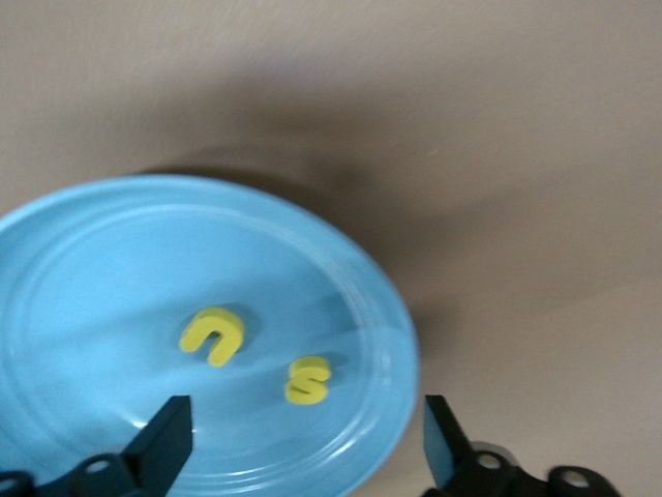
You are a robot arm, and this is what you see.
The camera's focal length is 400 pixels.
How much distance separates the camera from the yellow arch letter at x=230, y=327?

about 7.0 in

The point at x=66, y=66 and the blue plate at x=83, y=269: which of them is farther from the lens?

the blue plate at x=83, y=269

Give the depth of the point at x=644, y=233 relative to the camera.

about 7.5 in

